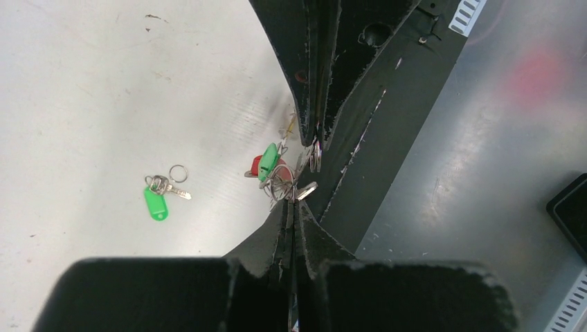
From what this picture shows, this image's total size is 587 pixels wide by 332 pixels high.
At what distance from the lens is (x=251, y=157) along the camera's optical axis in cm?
39.2

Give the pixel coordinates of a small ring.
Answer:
(178, 173)

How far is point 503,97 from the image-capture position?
1.312 feet

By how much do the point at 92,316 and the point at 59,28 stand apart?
45.2cm

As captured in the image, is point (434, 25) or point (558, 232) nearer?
point (434, 25)

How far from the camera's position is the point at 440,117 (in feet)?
1.307

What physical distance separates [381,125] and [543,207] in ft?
0.897

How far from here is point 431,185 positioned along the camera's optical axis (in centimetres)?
41.3

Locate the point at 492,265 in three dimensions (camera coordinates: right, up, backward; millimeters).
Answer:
(288, -144, -439)

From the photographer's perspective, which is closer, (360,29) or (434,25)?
(360,29)

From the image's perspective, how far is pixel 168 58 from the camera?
0.365 m

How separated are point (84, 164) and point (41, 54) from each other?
13.7 centimetres

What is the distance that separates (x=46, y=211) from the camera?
0.386 meters

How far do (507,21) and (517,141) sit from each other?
159 mm

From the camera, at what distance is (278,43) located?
0.325 ft

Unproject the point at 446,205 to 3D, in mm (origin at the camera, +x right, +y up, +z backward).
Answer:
(209, -52, -419)

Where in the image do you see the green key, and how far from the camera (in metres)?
(163, 194), 0.388 metres

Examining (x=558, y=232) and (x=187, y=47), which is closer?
(x=187, y=47)

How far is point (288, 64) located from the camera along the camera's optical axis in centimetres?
10.6
